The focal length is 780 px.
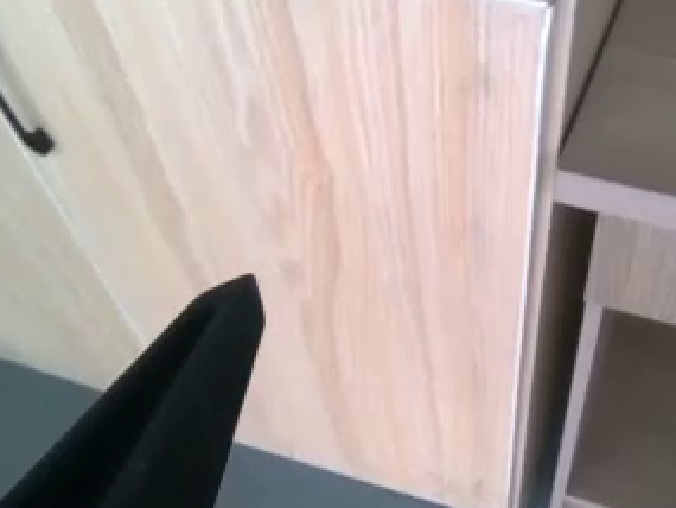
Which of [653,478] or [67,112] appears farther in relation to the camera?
[653,478]

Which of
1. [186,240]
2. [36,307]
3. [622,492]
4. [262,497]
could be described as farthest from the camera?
[262,497]

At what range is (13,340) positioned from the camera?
3.751ft

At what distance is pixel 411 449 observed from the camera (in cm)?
87.2

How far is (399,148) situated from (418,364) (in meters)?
0.268

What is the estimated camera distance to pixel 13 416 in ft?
4.423

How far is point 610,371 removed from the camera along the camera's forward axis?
997 millimetres

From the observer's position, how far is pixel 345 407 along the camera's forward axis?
850 mm

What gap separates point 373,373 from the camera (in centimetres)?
76.3

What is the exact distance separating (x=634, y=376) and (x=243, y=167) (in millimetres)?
648

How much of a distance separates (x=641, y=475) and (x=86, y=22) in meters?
0.762

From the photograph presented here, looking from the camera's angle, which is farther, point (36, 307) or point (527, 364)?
point (36, 307)

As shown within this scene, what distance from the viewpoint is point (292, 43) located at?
48.7 cm

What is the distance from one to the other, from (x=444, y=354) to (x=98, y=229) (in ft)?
1.099

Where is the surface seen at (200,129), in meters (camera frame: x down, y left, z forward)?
(-0.085, 0.092, 0.584)

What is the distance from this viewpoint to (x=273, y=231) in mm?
642

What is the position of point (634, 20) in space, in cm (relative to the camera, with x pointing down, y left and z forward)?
(-17.0, -21.6, 55.2)

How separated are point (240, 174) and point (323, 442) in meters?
0.457

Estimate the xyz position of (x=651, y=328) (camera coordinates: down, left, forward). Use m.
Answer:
(0.105, -0.440, 1.030)

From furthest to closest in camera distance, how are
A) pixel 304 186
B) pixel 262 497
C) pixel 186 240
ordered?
pixel 262 497 > pixel 186 240 > pixel 304 186

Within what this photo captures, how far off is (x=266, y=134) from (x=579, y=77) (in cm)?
21.4

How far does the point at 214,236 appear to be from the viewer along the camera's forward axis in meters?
0.687

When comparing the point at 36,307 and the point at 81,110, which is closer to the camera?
the point at 81,110
